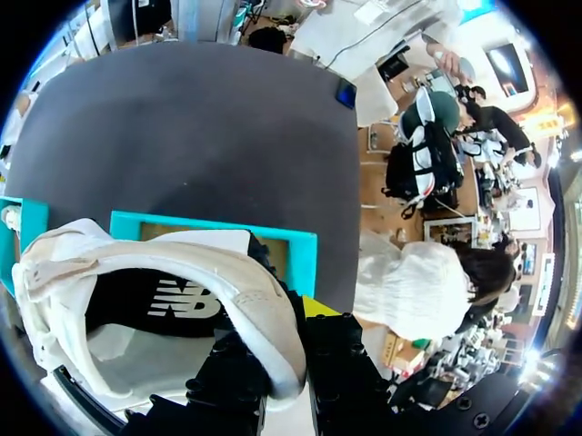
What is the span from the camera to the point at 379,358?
159.4 cm

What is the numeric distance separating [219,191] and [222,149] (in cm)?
10.8

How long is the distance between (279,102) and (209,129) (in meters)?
0.226

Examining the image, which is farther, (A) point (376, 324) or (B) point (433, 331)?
(A) point (376, 324)

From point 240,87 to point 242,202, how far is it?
0.352 metres

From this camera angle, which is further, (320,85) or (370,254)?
(370,254)

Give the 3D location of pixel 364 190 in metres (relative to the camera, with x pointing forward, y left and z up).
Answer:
(1.519, -0.630, 0.270)

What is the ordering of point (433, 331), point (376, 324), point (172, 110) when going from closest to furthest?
point (172, 110) → point (433, 331) → point (376, 324)

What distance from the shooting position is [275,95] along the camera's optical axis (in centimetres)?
49.1

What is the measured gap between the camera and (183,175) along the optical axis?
393 mm

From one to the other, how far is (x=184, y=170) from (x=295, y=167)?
28.4 centimetres

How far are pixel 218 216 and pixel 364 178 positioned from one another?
55.73 inches

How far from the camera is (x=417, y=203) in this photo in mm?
1099

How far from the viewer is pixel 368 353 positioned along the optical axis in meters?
1.528

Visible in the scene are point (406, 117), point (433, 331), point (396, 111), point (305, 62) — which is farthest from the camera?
point (406, 117)

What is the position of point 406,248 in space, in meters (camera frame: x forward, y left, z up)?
(0.696, -0.494, -0.109)

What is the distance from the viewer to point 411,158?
36.33 inches

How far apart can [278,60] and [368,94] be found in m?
0.810

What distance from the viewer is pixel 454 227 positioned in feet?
5.155

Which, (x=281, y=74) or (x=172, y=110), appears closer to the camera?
(x=172, y=110)

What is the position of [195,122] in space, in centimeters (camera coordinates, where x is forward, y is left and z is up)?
(40.6, 24.1, 25.9)

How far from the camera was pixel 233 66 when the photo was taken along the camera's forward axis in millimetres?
446

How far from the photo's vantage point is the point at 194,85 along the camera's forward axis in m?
0.403
